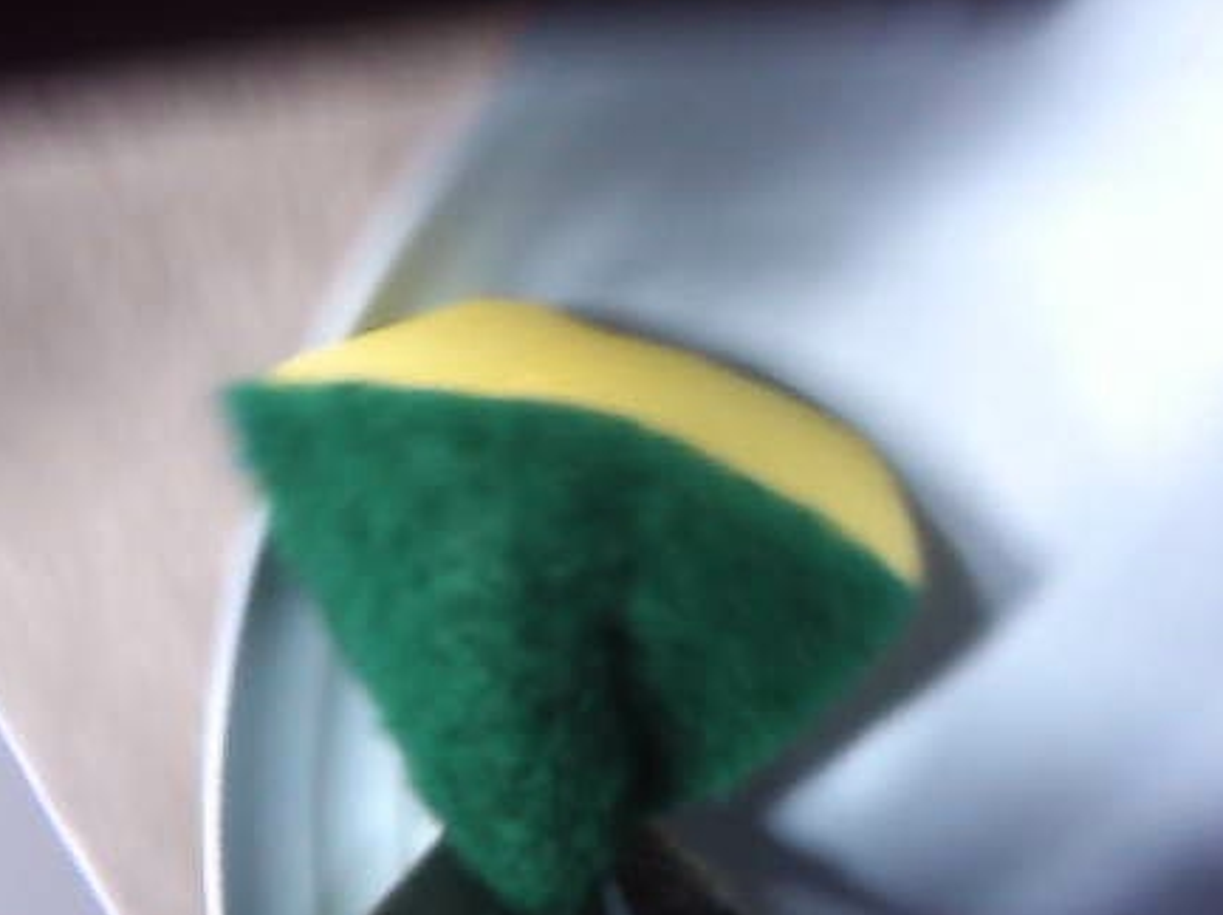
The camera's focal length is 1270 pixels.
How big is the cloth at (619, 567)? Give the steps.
Actual size: about 6.5 cm
Opposite edges: (466, 303), (742, 780)
Apparent size = sqrt((742 - 466)^2 + (780 - 303)^2) = 551 px
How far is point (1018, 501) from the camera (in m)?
0.146
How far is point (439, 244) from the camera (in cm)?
15.9
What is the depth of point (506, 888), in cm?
10.6
